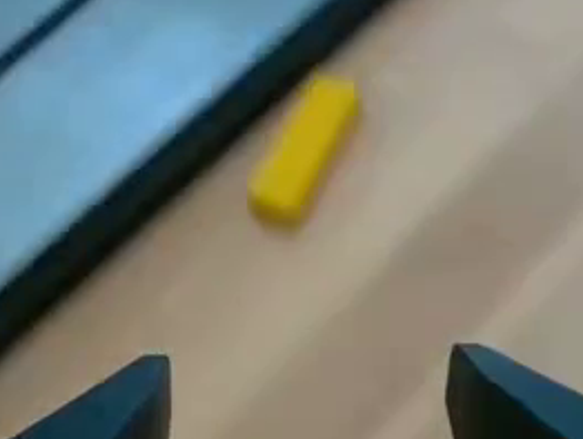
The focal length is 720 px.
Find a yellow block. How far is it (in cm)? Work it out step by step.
Location: (317, 125)
Endpoints: (267, 219), (341, 79)
Span in pixels = √((341 - 267)² + (219 - 79)²) = 158 px
Real span ≈ 7.9 cm
Distance = focal length · real span / span in pixels = 720 · 7.9 / 158 = 36.0 cm
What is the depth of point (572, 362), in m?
0.277
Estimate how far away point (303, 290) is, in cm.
32.0
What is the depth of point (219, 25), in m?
1.661
